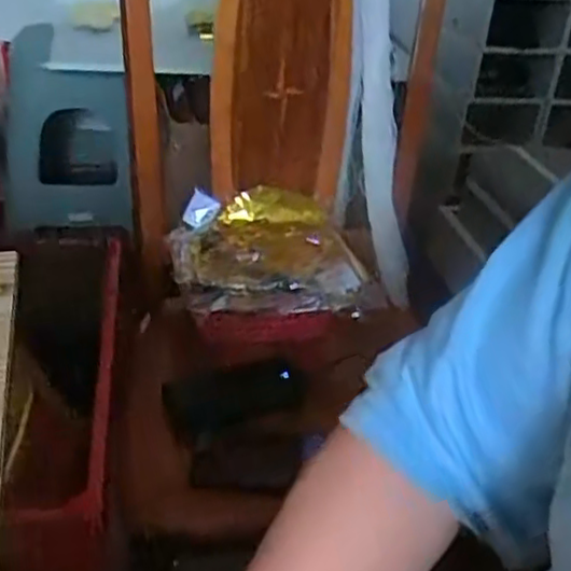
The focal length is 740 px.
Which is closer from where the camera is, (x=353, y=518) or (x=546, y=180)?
(x=353, y=518)

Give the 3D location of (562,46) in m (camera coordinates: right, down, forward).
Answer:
(0.907, -0.780, 2.412)

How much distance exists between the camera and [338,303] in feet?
3.031

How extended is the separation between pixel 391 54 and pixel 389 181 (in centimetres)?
19.1

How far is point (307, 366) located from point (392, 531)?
20.35 inches

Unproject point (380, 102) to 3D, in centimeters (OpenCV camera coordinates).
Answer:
(14.6, -27.9, 112.7)

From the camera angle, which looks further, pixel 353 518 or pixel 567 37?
pixel 567 37

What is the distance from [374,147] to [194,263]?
14.41 inches

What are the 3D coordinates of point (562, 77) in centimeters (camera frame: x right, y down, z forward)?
(91.8, -69.0, 244.6)

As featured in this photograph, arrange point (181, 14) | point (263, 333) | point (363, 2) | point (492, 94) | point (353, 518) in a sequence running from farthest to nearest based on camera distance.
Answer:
1. point (492, 94)
2. point (181, 14)
3. point (363, 2)
4. point (263, 333)
5. point (353, 518)

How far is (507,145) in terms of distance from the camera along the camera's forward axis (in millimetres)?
2289

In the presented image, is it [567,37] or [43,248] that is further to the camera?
[567,37]

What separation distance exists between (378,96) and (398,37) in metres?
0.091

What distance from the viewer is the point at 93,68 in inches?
67.98

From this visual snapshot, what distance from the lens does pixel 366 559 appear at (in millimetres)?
373

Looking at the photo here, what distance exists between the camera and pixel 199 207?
3.426ft

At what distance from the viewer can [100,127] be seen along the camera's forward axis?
2089 millimetres

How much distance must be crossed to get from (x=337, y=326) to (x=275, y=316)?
0.084m

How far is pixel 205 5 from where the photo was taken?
6.777 feet

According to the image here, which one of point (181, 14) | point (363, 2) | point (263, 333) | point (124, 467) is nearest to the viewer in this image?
point (124, 467)

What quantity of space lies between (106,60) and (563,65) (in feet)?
5.012

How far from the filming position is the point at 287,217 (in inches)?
41.78

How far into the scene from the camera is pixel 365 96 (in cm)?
111.6
